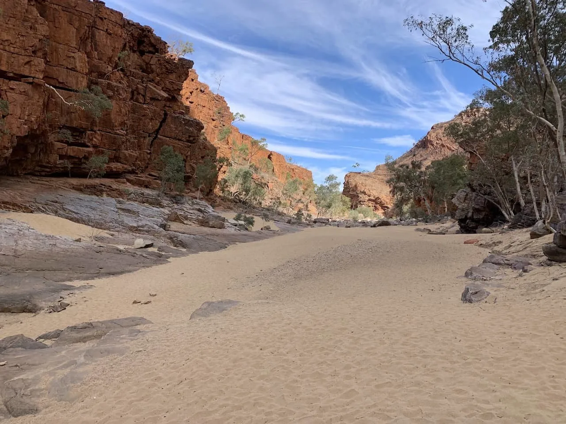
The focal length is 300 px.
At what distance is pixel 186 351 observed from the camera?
239 inches

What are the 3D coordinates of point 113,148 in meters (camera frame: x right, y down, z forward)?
(-16.58, -6.25, 29.69)

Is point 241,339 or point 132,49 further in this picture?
point 132,49

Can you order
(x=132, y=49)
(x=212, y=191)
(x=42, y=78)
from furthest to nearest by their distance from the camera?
(x=212, y=191)
(x=132, y=49)
(x=42, y=78)

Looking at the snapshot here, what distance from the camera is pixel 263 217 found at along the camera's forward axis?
4306cm

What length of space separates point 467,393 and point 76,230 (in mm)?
18265

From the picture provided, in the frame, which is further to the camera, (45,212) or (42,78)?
(42,78)

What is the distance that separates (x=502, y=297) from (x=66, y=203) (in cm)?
2269

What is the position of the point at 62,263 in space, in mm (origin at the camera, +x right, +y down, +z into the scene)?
(-9009, 2101, 12383)

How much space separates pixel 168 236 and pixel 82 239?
5.41 meters

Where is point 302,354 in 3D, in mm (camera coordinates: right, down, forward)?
(356, 2642, 5625)

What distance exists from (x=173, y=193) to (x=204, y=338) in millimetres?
29022

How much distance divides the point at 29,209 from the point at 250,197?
3601 centimetres

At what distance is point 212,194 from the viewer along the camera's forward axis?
139 feet

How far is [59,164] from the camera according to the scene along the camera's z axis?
24922mm

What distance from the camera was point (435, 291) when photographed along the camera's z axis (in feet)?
29.6

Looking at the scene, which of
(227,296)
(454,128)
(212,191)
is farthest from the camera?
(212,191)

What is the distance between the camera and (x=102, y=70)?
29.4 metres

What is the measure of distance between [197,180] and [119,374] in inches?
1306

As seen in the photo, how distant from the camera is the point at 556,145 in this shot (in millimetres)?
14133

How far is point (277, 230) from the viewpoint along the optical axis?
3541 cm

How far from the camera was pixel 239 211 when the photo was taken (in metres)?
42.8

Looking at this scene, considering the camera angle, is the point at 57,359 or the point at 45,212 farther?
the point at 45,212
